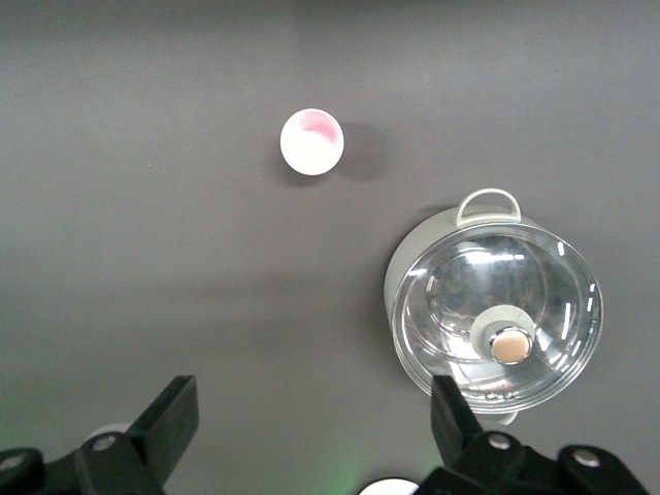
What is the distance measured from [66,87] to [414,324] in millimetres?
584

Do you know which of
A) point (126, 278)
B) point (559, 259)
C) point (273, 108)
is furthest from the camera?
point (126, 278)

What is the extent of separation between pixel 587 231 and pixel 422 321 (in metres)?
0.269

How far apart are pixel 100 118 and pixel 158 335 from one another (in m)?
0.341

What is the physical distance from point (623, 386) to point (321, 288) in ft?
1.608

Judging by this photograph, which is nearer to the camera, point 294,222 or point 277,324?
point 294,222

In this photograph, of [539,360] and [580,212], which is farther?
[580,212]

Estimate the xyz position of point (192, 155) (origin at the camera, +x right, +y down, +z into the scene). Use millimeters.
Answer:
(-202, -135, 572)

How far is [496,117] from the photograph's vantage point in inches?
20.92

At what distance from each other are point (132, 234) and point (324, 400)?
1.314 ft

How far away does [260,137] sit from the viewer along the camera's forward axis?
560 mm

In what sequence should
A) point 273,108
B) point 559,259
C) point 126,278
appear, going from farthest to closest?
point 126,278 → point 273,108 → point 559,259

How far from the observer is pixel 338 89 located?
1.764 feet

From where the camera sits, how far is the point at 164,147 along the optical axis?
572mm

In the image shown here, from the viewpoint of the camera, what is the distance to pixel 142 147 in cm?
57.4

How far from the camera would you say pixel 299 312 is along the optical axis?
61.8 centimetres

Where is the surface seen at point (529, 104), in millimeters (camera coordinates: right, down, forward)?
(260, -191, 524)

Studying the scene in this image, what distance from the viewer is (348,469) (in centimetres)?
68.2

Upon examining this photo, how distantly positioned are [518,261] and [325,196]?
0.275m

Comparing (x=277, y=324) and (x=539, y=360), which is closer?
(x=539, y=360)

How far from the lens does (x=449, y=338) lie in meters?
0.557

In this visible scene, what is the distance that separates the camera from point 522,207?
1.831ft

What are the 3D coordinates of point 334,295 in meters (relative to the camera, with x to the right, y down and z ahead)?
(0.003, 0.071, 0.608)
